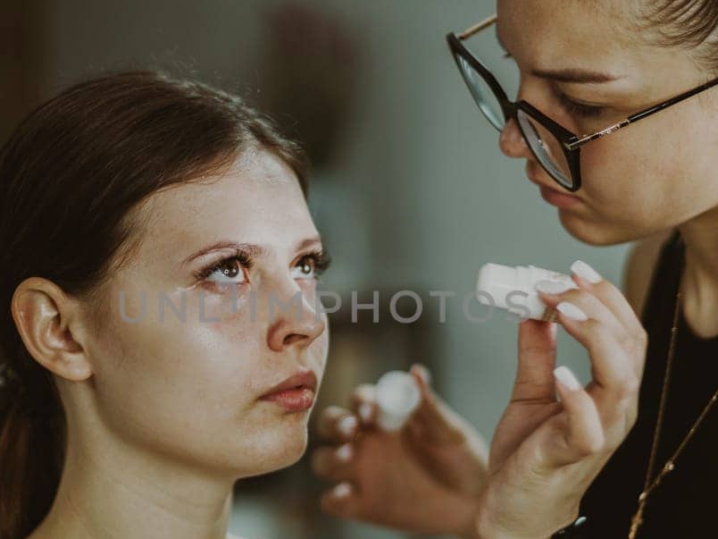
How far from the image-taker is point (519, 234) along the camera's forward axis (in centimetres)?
298

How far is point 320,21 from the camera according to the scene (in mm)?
3280

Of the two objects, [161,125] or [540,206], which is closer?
[161,125]

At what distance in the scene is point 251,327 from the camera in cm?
120

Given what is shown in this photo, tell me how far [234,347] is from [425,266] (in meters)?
2.03

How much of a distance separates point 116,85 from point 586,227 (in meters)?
0.49

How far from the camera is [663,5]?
110 centimetres

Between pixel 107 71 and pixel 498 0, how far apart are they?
1.40 feet

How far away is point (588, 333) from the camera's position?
105cm

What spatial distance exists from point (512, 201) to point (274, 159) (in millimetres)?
1739

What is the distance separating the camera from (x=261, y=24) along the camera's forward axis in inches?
137

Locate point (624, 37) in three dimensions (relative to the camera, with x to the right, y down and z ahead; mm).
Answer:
(230, -201, 1113)

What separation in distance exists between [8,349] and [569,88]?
65 cm

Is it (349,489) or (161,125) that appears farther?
(349,489)

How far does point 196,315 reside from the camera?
1.19 meters

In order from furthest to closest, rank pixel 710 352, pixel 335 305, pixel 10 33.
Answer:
pixel 10 33, pixel 335 305, pixel 710 352

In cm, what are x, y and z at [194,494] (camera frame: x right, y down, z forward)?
(-17, 23, 127)

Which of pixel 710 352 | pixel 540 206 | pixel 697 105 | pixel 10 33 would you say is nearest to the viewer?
pixel 697 105

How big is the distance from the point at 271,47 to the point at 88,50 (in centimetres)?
87

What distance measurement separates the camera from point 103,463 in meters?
1.26

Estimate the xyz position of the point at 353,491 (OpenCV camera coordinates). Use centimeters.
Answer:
(-1, 28, 160)

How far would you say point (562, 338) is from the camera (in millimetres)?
2824

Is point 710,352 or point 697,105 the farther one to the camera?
point 710,352
